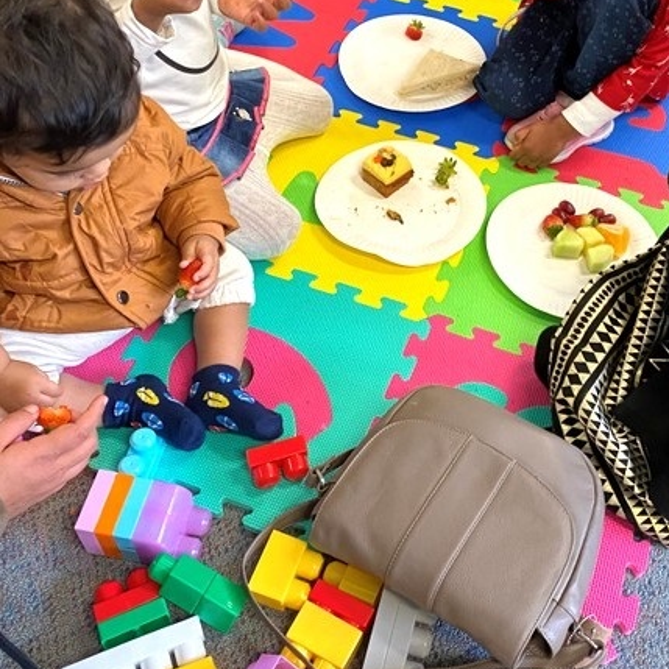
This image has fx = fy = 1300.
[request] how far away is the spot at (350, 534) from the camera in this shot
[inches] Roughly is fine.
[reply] 51
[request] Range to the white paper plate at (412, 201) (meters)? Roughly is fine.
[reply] 1.70
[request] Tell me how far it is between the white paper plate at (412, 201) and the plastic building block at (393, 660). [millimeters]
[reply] 611
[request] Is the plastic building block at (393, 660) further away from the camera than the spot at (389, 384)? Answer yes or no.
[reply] no
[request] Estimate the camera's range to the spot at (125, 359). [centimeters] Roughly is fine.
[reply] 154
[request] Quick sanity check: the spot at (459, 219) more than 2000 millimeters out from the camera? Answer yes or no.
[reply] no
